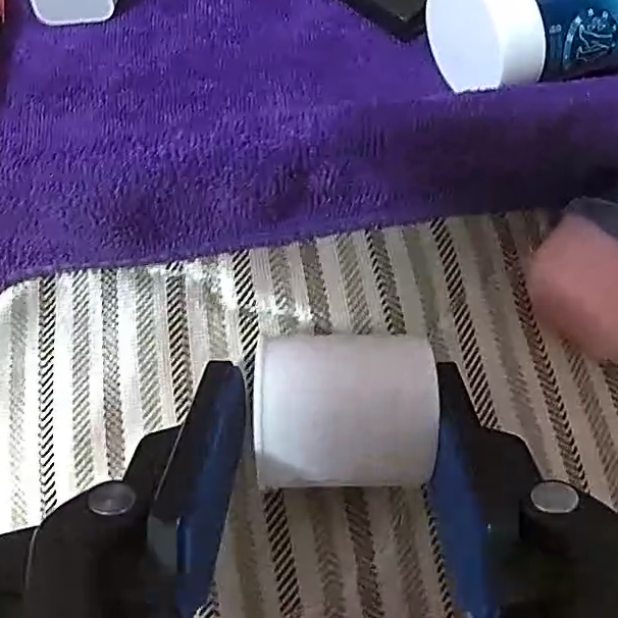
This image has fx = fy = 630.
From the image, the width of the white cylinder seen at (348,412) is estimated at 1.2 inches.
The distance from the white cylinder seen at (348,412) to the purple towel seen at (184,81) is 4.2 inches.
